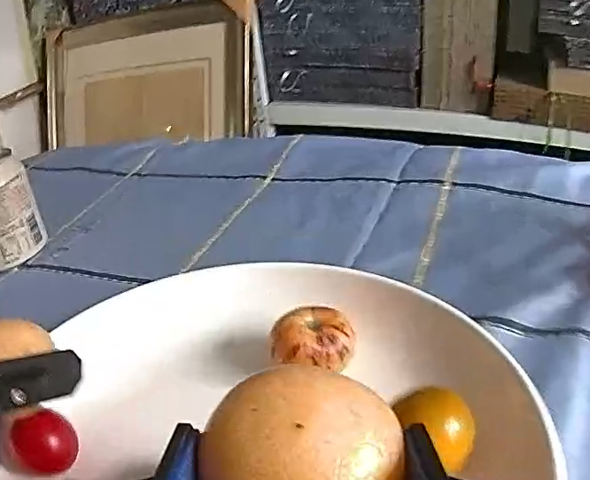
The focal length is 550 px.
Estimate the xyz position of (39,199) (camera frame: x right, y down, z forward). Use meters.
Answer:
(-0.263, -0.047, 0.520)

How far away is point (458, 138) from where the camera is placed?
1.214 m

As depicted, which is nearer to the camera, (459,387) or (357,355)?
(459,387)

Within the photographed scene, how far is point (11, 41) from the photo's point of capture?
1.353 metres

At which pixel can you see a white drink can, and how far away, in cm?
(2,210), 38.2 cm

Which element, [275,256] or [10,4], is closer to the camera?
[275,256]

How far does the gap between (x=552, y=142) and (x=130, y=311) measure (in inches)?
42.04

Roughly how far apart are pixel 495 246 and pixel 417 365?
0.144m

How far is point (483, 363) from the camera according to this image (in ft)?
0.741

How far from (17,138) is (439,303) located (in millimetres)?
1538

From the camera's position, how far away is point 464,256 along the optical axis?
1.147 ft

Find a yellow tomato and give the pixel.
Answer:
(440, 423)

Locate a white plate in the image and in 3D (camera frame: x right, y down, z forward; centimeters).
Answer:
[166, 342], at (-7.0, 5.4, 28.5)

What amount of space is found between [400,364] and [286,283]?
7.8 cm

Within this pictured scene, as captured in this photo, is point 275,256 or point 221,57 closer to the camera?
point 275,256

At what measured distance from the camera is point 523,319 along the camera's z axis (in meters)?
0.289

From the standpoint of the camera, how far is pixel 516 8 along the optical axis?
44.04 inches

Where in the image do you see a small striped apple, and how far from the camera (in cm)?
[312, 339], 24.2 cm

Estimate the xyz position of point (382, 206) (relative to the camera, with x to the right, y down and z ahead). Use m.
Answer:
(0.068, -0.027, 0.421)

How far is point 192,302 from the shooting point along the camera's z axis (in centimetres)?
29.4

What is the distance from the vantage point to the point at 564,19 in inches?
38.69
